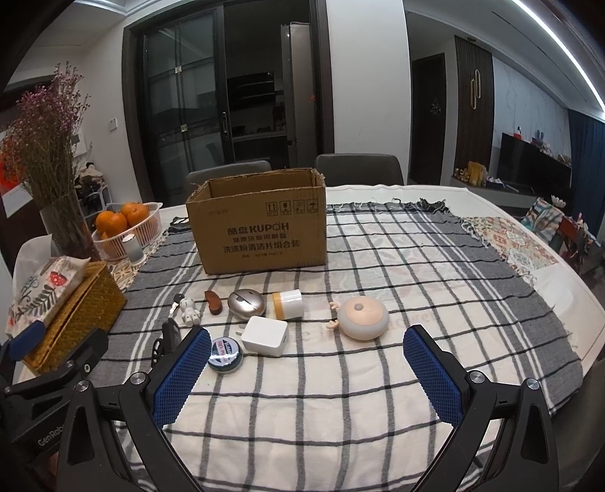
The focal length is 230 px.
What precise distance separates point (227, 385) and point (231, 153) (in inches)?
65.33

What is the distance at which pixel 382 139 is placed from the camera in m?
1.464

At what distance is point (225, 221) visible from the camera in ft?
1.181

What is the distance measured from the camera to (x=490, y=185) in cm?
208.8

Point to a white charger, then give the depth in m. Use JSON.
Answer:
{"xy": [266, 336], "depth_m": 0.281}

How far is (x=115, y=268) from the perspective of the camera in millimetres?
472

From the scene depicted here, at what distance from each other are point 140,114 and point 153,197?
739 mm

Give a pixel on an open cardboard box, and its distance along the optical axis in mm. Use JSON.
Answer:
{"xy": [261, 227], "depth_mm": 372}

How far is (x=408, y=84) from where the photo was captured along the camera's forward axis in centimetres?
121.1

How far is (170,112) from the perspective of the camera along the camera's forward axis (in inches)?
50.33

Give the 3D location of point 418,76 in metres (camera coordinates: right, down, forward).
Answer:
(1.759, -2.898, 2.492)

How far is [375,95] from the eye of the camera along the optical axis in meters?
1.273

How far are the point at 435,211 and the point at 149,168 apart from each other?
2.001 m

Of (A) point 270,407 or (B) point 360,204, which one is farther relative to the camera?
(B) point 360,204

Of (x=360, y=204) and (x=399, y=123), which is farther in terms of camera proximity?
(x=399, y=123)

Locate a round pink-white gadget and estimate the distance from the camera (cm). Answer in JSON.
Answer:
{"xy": [363, 318], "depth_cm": 28.5}

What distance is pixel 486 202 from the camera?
0.706 m

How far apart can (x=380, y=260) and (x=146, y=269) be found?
20.15 inches

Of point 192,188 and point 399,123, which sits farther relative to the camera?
point 399,123

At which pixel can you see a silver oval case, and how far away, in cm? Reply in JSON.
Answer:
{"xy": [246, 302], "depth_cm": 32.3}

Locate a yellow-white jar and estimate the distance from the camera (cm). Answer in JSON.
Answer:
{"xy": [288, 304], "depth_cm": 31.0}

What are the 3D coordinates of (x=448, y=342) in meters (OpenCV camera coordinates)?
(0.199, 0.114, 0.269)
